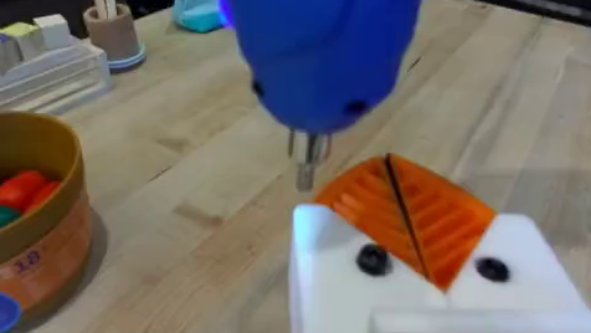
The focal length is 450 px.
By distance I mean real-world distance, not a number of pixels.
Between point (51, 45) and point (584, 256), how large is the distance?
57.4 centimetres

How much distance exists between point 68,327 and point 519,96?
572 mm

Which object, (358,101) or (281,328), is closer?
(358,101)

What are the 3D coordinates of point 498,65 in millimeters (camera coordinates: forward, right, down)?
(668, 294, -147)

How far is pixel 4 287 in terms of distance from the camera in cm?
26.2

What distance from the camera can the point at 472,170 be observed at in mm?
472

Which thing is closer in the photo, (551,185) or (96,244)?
(96,244)

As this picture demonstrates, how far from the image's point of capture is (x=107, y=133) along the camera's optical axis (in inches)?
18.74

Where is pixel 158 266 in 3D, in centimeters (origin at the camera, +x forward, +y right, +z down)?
(34.9, -10.7, 7.8)

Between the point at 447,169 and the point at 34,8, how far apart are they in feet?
6.089

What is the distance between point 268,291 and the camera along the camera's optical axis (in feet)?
1.114

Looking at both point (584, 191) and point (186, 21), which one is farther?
point (186, 21)

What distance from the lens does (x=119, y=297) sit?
12.79 inches

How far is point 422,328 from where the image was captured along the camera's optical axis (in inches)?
3.41

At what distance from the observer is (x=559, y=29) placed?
80.0cm

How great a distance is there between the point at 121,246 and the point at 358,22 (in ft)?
1.079

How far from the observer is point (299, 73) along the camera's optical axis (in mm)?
92
